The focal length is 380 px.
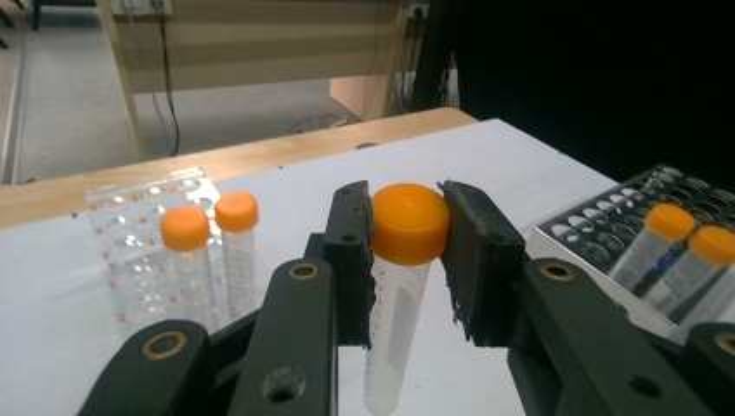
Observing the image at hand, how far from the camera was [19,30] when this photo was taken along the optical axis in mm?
2693

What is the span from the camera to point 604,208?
316 mm

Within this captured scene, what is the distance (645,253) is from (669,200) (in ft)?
0.500

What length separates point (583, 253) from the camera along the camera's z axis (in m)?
0.266

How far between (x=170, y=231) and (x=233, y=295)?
0.054 m

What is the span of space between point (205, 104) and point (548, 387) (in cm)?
231.4

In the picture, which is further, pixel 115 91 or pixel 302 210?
pixel 115 91

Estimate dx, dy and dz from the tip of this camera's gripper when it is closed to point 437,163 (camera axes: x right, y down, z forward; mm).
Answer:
(82, -60, 379)

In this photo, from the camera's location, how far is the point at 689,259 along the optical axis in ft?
0.700

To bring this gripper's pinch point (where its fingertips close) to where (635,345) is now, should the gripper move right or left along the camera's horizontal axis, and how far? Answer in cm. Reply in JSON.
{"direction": "right", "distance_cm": 2.8}

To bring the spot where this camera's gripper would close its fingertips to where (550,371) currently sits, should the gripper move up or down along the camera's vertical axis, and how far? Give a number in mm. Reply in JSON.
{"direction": "down", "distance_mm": 28}

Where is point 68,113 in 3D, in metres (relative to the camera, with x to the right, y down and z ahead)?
(-1.469, -0.466, 1.835)

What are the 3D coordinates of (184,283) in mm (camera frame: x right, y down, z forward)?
(-91, 37, 186)

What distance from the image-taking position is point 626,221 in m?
0.306

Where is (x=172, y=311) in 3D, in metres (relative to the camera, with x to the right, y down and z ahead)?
(-0.099, 0.053, 0.191)

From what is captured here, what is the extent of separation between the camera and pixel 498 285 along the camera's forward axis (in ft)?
0.256

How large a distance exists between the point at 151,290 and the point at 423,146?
39.9cm

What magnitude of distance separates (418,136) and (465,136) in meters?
0.072

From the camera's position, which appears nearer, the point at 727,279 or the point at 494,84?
the point at 727,279

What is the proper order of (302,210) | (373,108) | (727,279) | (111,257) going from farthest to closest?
(373,108) → (302,210) → (727,279) → (111,257)

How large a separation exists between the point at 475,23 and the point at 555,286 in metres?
1.525

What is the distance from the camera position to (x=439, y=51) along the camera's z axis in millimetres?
1459

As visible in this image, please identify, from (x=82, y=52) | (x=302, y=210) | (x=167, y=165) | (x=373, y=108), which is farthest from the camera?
(x=82, y=52)

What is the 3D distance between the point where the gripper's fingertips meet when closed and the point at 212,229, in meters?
0.172

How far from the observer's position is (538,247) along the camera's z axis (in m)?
0.283

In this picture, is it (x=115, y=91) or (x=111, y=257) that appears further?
(x=115, y=91)

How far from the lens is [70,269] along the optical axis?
0.945 feet
